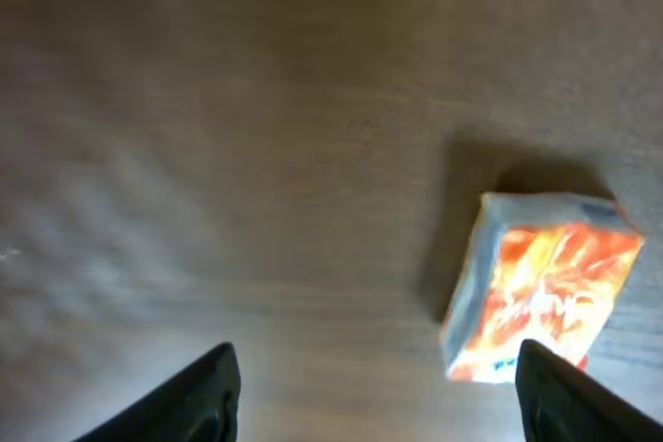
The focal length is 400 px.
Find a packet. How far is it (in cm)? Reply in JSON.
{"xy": [555, 241], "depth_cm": 12.5}
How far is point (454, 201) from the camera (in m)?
0.149
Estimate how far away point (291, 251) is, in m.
0.164
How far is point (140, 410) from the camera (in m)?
0.064
